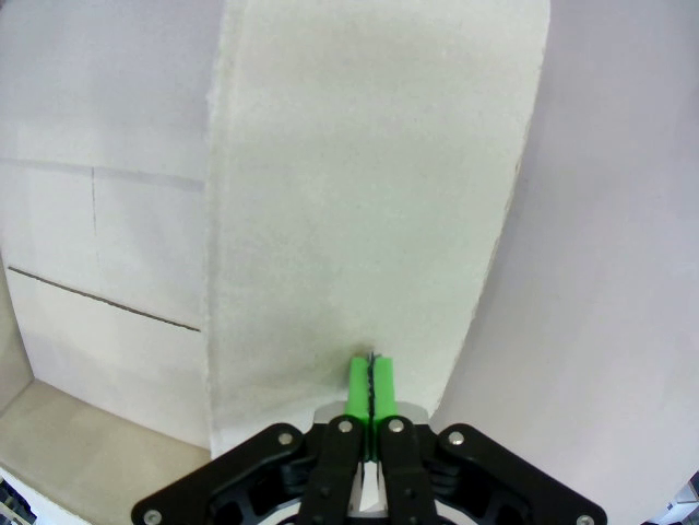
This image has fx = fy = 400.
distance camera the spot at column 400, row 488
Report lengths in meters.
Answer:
Looks like 0.076 m.
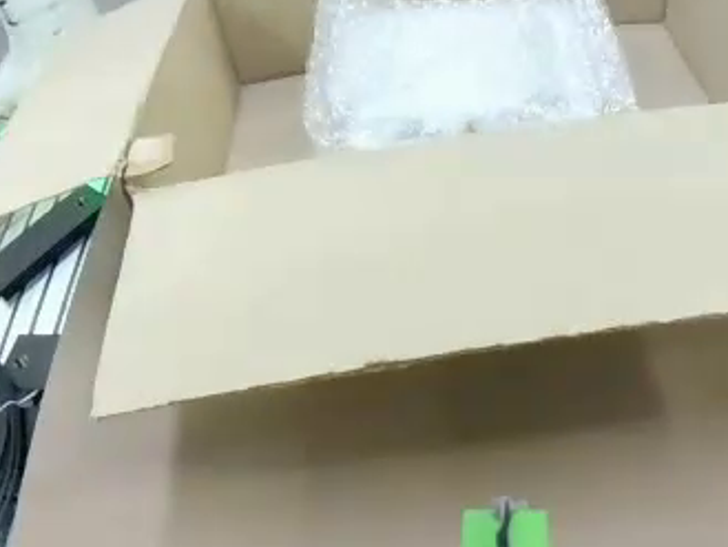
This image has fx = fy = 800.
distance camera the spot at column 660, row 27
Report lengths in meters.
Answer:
Looks like 0.580 m.
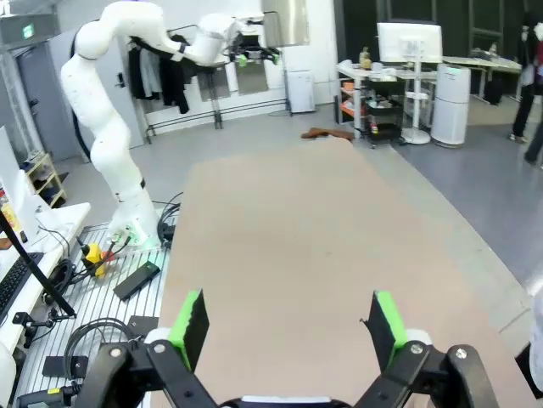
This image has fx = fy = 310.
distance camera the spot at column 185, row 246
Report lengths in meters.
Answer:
Looks like 0.708 m.
